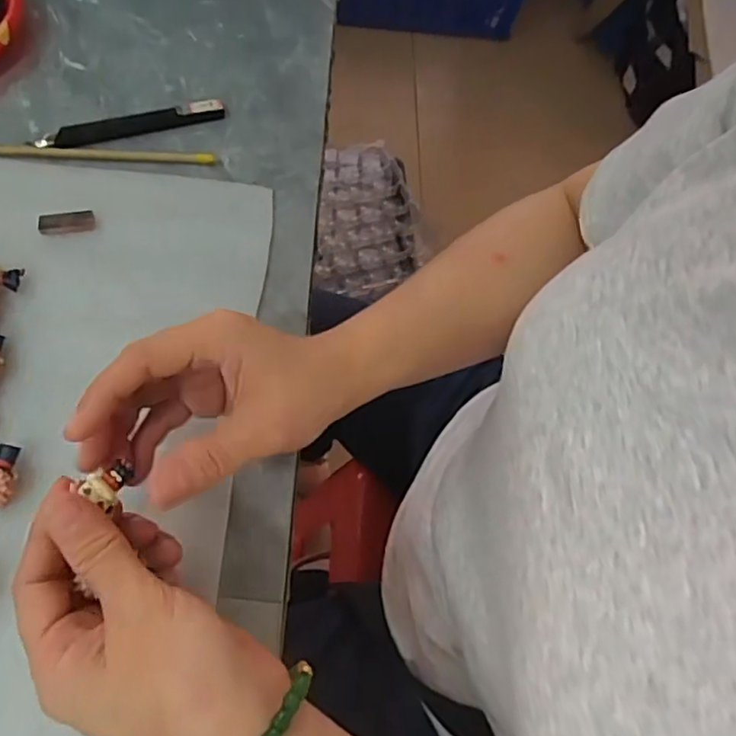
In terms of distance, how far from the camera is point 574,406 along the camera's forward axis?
0.245m

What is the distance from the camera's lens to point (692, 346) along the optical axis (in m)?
0.210

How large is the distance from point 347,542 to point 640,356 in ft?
1.599

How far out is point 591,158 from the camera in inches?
93.11

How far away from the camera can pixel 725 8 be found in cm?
144.0

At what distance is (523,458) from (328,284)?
867 mm

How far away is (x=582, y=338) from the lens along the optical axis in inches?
9.79

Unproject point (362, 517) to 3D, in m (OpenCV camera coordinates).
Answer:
(-0.011, 0.147, 0.643)

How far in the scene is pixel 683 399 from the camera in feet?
0.688

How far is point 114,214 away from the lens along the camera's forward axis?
36.2 cm

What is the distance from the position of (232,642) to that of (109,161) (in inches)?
12.48

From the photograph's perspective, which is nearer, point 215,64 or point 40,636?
point 40,636

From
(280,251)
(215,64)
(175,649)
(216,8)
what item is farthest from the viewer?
(216,8)

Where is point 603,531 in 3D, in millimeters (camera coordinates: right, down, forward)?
(76, 52, 222)

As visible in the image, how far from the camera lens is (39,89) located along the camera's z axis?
1.329ft

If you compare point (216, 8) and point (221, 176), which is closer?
point (221, 176)

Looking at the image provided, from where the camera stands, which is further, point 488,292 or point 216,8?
point 216,8

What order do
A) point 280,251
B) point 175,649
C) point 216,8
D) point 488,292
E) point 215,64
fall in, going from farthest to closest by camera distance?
point 216,8
point 215,64
point 280,251
point 488,292
point 175,649

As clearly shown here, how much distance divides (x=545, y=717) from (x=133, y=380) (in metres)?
0.181

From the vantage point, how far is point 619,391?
0.229 metres

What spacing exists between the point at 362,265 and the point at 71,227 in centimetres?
78.8

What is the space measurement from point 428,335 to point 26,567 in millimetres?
207

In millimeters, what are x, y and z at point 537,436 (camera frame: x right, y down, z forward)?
(65, 25, 257)
